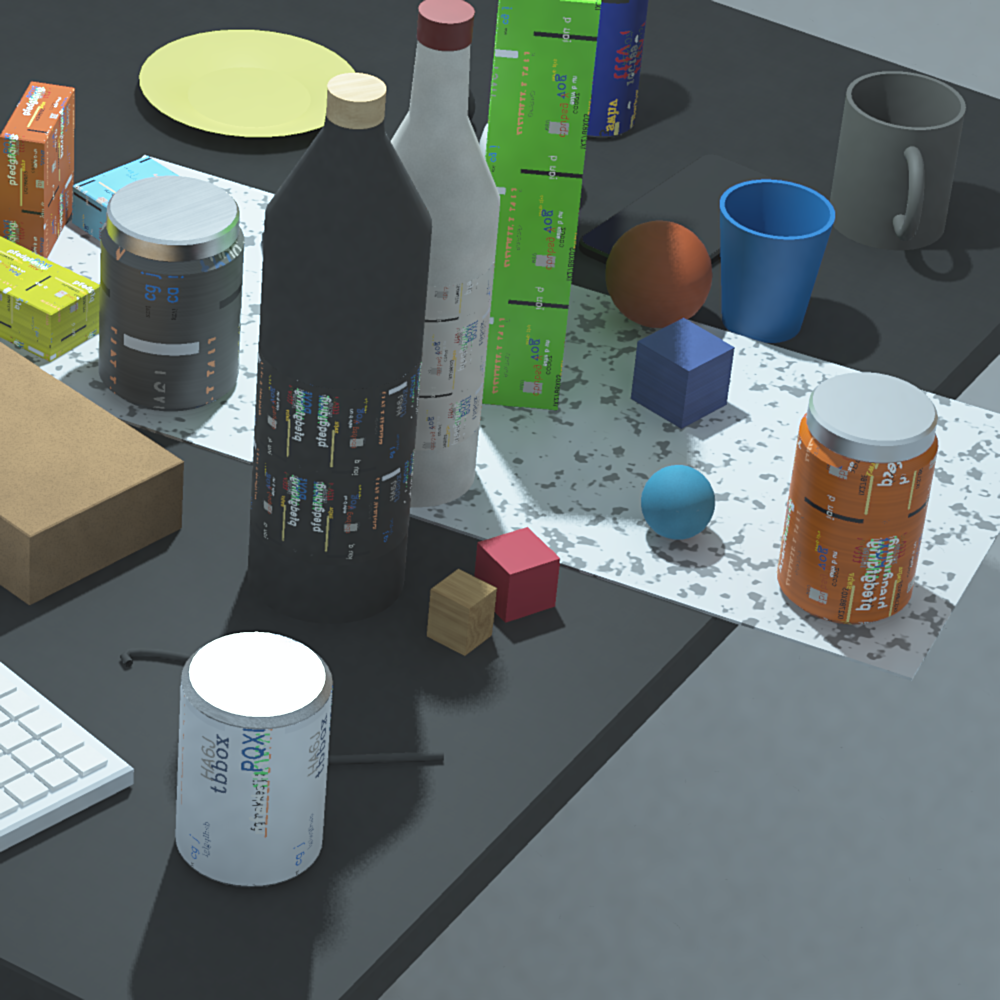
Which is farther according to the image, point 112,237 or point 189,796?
point 112,237

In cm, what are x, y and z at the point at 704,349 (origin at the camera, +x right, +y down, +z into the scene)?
(12.3, -9.0, 214.3)

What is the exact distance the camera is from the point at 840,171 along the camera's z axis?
2.340 m

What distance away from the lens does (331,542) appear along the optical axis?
1933 mm

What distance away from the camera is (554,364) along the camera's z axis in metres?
2.132

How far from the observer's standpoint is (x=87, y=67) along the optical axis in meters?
2.458

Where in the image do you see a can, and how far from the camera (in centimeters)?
(252,759), 173.0 centimeters

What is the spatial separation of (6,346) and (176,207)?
12.8 centimetres

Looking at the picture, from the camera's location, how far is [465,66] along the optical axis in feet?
6.322

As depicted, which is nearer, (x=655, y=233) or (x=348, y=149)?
(x=348, y=149)

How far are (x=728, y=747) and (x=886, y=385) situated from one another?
115.1 cm

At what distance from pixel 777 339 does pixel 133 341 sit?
416 millimetres

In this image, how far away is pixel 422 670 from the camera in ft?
6.358

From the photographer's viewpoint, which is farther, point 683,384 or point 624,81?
point 624,81

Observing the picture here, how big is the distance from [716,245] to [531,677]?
0.472 meters

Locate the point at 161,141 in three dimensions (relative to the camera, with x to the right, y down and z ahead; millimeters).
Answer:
(-226, -239, 2383)

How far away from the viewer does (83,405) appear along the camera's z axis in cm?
203.6

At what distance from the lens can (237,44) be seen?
247.6 cm
